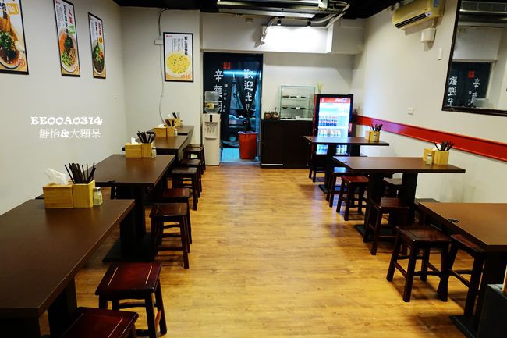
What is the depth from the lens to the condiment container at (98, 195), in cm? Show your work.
Opposite edges: (97, 186), (97, 205)
Real size parallel to the image plane ≈ 11.1 cm
Size in pixels = 205 - 186 = 19 px
Focal length ≈ 340 px
Depth = focal length * real size / size in pixels = 340 * 11.1 / 19 = 198.6 cm
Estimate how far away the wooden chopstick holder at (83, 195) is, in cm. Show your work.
Opposite edges: (83, 183), (83, 207)
Real size parallel to the image plane ≈ 13.9 cm
Size in pixels = 207 - 183 = 24 px
Depth = focal length * real size / size in pixels = 340 * 13.9 / 24 = 196.9 cm
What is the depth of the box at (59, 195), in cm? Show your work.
Opposite edges: (43, 196), (72, 196)
Real size parallel to the image plane ≈ 16.9 cm
Size in pixels = 72 - 43 = 29 px
Depth = focal length * real size / size in pixels = 340 * 16.9 / 29 = 198.1 cm
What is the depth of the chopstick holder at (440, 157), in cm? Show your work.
Opposite edges: (433, 157), (449, 157)
Real size parallel to the image plane ≈ 15.5 cm
Size in pixels = 449 - 433 = 16 px
Depth = focal length * real size / size in pixels = 340 * 15.5 / 16 = 329.4 cm
